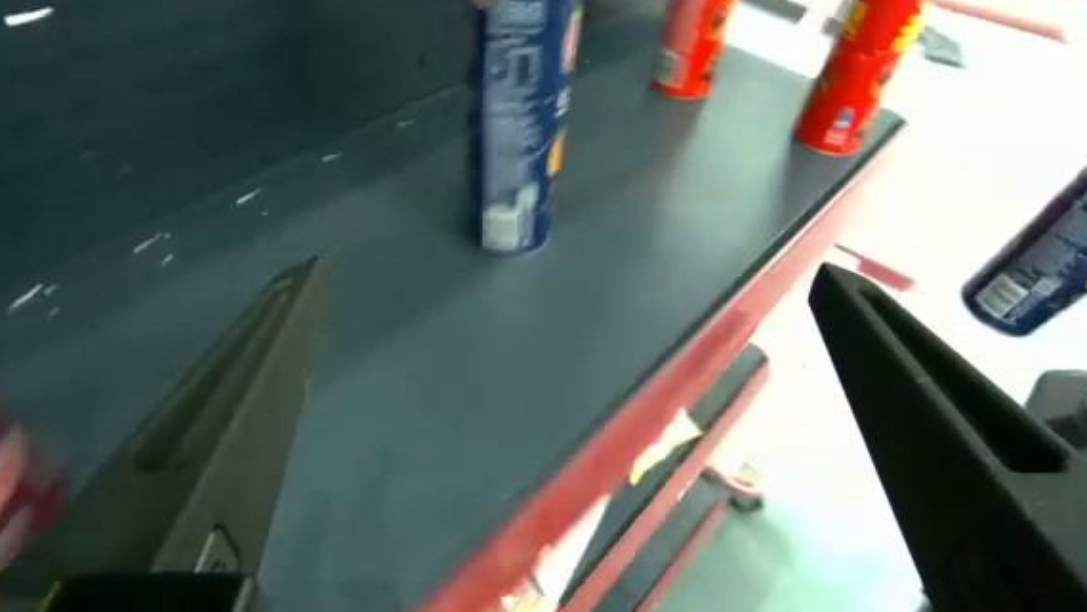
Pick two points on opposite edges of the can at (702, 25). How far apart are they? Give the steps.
Actual span ≈ 5.4 cm
Opposite edges: (669, 17), (722, 30)
Span in pixels = √((722 - 669)² + (30 - 17)²) = 55 px
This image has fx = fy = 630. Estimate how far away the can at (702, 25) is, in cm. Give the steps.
Distance = focal length · actual span / span in pixels = 630 · 5.4 / 55 = 61.9 cm
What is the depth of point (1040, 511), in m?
0.07
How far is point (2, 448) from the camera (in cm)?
28.2
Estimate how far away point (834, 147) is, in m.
0.60
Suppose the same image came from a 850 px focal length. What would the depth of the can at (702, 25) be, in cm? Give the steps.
Distance = focal length · actual span / span in pixels = 850 · 5.4 / 55 = 83.5 cm
